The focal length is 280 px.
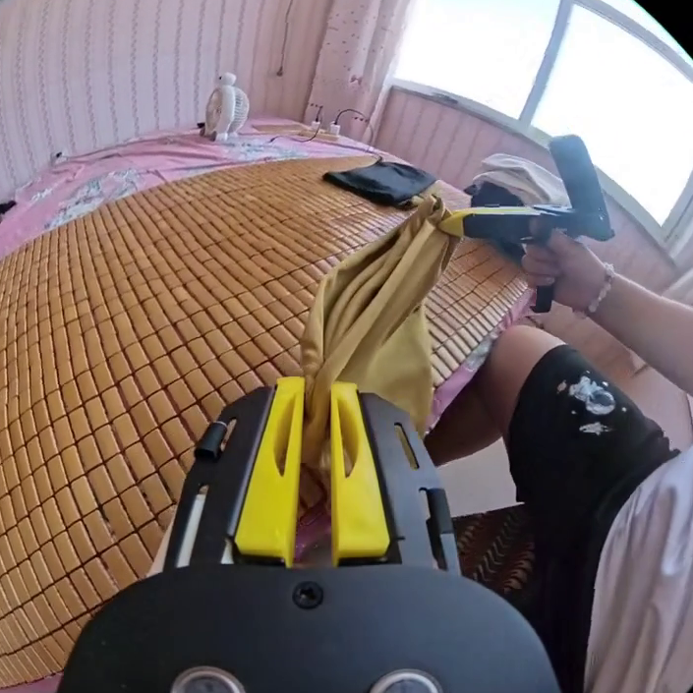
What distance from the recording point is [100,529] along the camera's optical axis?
0.17 m

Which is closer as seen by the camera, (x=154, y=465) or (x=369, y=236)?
(x=154, y=465)

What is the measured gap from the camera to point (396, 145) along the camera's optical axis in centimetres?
177.3

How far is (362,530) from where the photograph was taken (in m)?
0.06

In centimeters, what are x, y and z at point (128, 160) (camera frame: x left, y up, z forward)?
(91.2, 85.6, 81.9)

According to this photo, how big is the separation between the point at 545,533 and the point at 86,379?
649mm

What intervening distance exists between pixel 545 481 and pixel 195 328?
21.47 inches

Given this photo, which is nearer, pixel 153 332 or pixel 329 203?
pixel 153 332

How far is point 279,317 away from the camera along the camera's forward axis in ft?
1.31

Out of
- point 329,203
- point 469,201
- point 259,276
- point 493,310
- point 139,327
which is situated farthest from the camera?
point 469,201

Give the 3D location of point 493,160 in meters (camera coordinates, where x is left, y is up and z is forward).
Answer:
(-0.437, 0.546, 0.654)

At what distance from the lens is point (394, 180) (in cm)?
86.1

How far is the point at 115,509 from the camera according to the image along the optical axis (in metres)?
0.19

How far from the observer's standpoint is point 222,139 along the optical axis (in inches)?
40.38

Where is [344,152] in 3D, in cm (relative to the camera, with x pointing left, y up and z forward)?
(-1.1, 92.7, 115.9)

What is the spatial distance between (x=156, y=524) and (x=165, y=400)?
5.67 inches

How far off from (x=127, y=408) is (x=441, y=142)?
2.19m

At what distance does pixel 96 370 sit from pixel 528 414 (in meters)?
0.65

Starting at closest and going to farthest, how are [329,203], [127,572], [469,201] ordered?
1. [127,572]
2. [329,203]
3. [469,201]

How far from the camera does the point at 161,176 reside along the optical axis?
70.2 cm

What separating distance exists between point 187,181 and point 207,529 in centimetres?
95.6

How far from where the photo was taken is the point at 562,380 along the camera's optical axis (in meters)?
0.36

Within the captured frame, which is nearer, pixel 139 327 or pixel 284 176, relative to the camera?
pixel 139 327
